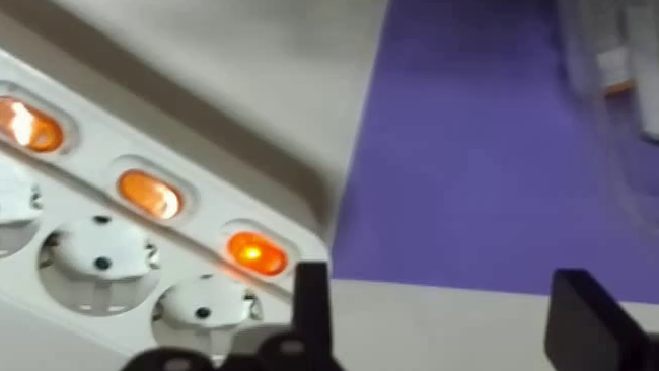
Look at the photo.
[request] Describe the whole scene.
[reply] A white power strip with glowing orange switches and round sockets lies on a pale surface at the left. Beside it is a flat purple sheet, with a blurry clear object at the upper right. Dark gripper parts show along the bottom edge.
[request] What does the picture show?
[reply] It shows a white power strip with lit orange switches next to a purple sheet on a pale surface, seen from just above a dark gripper.
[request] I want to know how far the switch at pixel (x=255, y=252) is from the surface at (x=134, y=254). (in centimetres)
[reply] 4.1 centimetres
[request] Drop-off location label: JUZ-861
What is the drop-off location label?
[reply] The drop-off location label is JUZ-861.
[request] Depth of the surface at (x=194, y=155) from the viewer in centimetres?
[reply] 23.7 centimetres
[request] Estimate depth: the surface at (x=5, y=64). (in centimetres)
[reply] 20.7 centimetres
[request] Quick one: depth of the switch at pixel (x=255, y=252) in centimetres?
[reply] 24.8 centimetres
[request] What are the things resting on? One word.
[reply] Tabletop
